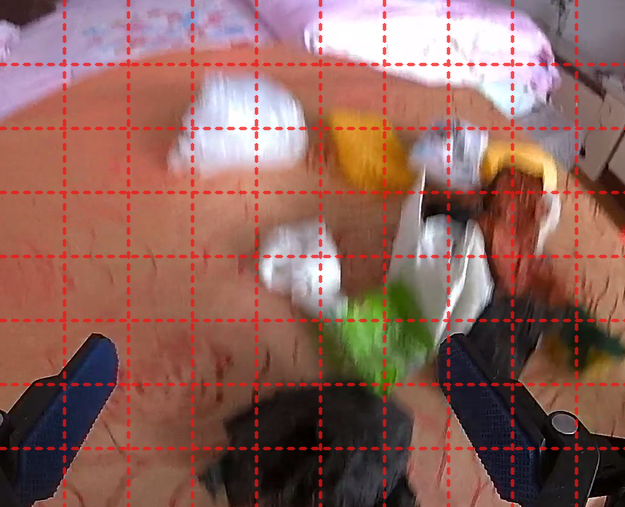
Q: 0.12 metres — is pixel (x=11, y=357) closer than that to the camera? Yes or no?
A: No.
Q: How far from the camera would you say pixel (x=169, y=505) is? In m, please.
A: 0.145 metres.
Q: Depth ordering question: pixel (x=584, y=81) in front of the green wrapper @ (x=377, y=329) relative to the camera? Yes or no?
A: No.
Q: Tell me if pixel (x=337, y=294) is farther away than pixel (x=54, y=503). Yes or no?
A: Yes.
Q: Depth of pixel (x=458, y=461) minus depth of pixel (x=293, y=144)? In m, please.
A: -0.109 metres.
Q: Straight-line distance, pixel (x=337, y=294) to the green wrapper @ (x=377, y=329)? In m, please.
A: 0.035 metres.
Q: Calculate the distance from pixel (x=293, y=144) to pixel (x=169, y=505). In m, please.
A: 0.244 metres.
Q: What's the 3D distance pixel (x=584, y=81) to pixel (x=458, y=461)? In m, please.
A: 1.808 metres.
